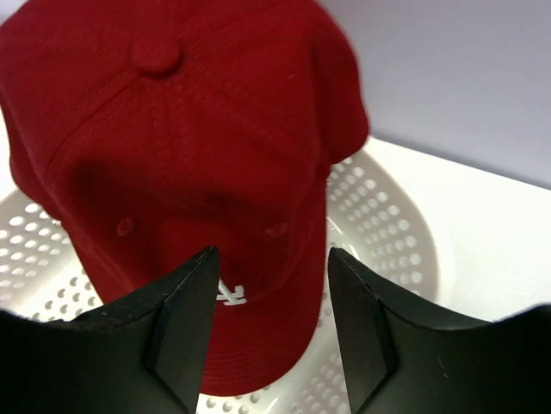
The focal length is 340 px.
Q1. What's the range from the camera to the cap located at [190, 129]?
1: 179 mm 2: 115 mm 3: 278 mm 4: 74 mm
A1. 2

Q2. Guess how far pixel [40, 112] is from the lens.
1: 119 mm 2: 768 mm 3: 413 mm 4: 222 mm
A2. 1

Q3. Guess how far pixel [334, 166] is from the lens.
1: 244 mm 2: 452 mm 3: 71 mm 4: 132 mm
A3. 1

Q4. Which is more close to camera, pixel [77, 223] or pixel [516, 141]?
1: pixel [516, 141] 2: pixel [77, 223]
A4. 2

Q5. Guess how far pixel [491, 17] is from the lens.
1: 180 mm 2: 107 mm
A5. 1

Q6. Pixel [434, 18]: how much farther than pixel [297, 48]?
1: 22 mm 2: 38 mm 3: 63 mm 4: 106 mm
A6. 3

